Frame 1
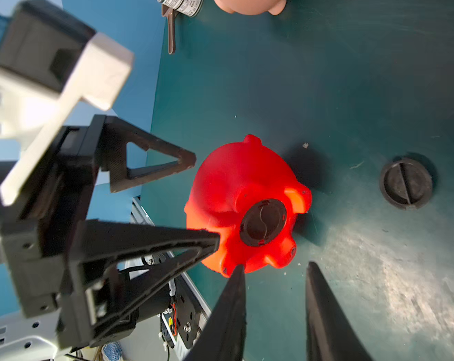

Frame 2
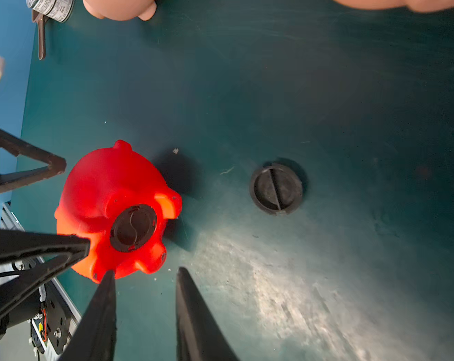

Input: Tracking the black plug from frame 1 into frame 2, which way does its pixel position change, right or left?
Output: left
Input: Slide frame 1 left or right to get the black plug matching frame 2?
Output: left
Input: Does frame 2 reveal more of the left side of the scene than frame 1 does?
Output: no
